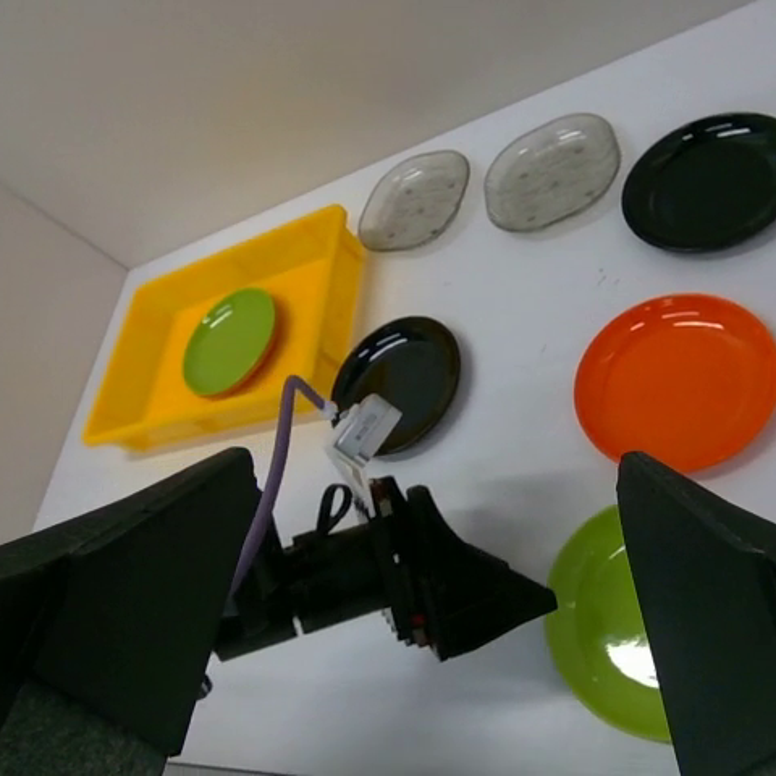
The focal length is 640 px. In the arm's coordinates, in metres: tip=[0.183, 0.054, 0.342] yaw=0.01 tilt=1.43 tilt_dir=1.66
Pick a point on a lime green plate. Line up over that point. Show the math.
Lime green plate: pixel (595, 629)
Going straight down, the gripper lands at: (717, 651)
Offset right in the picture: about -0.076 m
Offset up in the picture: about 0.019 m
Picture right, in the arm's axes = (cos(yaw), sin(yaw)) = (cos(0.01), sin(0.01)) = (1.000, 0.010)
Picture up, in the arm's axes = (-sin(yaw), cos(yaw)) = (-0.010, 1.000)
Move = offset right * picture right + offset up * picture up = -0.076 * (1.000, 0.010) + 0.019 * (-0.010, 1.000) = (-0.076, 0.018) m
Target = tip + move = (0.183, 0.054) + (-0.076, 0.018) = (0.107, 0.072) m
Distance to move = sqrt((-0.076)^2 + 0.018^2) = 0.078 m
Lined up to begin with (within 0.02 m)? 0.078 >= 0.02, so no
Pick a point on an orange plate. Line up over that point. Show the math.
Orange plate: pixel (678, 380)
Going straight down, the gripper lands at: (717, 651)
Offset right in the picture: about 0.008 m (as if seen from straight overhead; perspective puts the point's pixel left of the landing spot)
Offset up in the picture: about 0.193 m
Picture right, in the arm's axes = (cos(yaw), sin(yaw)) = (cos(0.01), sin(0.01)) = (1.000, 0.010)
Picture up, in the arm's axes = (-sin(yaw), cos(yaw)) = (-0.010, 1.000)
Move = offset right * picture right + offset up * picture up = 0.008 * (1.000, 0.010) + 0.193 * (-0.010, 1.000) = (0.006, 0.193) m
Target = tip + move = (0.183, 0.054) + (0.006, 0.193) = (0.189, 0.247) m
Distance to move = sqrt(0.006^2 + 0.193^2) = 0.193 m
Lined up to begin with (within 0.02 m)? 0.193 >= 0.02, so no
